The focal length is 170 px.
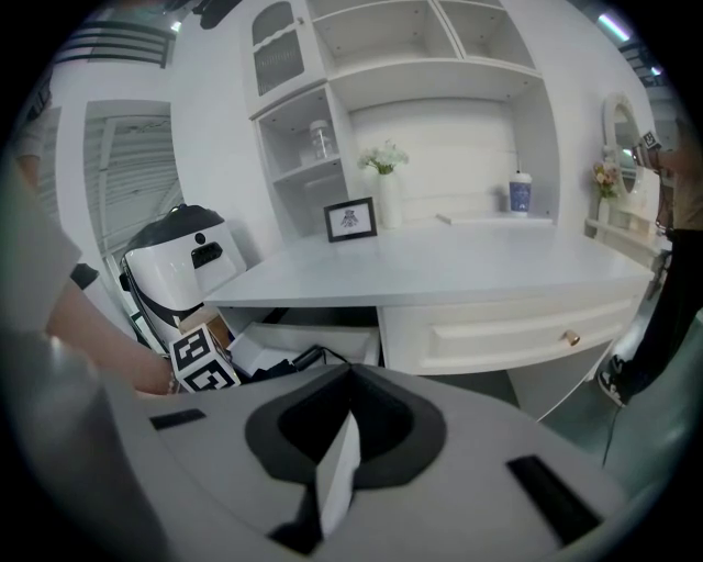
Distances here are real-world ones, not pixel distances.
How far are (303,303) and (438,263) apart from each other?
7.74 inches

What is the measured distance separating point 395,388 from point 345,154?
541 mm

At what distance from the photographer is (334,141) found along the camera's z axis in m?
0.436

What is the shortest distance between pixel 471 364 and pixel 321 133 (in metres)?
0.701

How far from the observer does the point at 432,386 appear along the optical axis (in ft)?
0.231

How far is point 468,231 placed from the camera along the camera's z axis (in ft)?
1.165

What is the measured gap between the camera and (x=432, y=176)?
566 mm

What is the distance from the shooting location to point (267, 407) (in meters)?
0.053

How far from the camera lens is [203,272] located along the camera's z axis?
22.62 inches

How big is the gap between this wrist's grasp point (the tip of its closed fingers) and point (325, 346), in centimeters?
26.4

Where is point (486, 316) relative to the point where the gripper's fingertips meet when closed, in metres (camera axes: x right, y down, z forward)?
(0.166, -0.011, 0.061)

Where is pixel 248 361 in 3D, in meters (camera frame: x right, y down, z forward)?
(-0.274, 0.208, 0.362)

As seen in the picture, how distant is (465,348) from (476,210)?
645 millimetres

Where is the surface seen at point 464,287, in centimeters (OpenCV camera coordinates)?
(11.8, 0.6, 16.0)

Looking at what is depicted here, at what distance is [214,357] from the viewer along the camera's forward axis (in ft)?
0.529

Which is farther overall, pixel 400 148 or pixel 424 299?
pixel 400 148

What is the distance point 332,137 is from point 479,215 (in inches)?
21.81

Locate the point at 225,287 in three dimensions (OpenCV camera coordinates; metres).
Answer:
(-0.308, 0.012, 0.338)

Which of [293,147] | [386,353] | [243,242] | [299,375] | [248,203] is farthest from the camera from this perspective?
[243,242]

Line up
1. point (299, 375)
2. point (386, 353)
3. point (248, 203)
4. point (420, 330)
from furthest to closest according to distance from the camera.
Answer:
point (248, 203) → point (386, 353) → point (420, 330) → point (299, 375)

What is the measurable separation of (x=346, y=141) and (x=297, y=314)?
59.0cm

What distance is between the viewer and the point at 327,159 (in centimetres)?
42.0

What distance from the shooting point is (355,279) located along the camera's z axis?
0.230 meters

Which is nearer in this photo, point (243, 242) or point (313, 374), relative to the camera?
point (313, 374)

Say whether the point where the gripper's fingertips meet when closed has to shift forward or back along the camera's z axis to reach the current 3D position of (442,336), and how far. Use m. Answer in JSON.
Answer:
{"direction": "forward", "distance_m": 0.089}

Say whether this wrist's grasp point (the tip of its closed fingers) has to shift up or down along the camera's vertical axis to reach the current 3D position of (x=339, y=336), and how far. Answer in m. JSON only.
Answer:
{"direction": "down", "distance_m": 0.057}

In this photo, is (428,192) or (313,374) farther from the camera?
(428,192)
